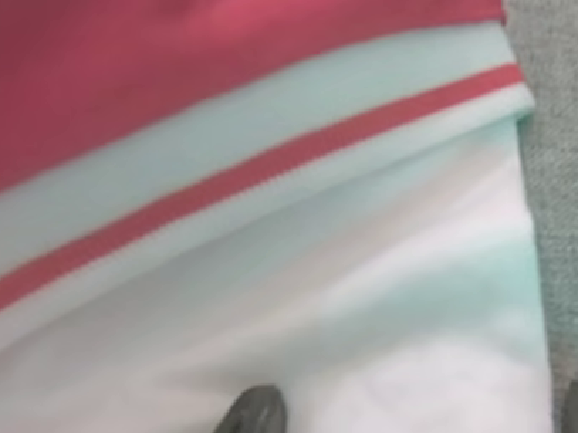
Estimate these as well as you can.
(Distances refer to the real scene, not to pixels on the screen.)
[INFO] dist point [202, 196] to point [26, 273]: 25 mm
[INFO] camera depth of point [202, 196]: 102 mm
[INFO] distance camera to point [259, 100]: 102 mm
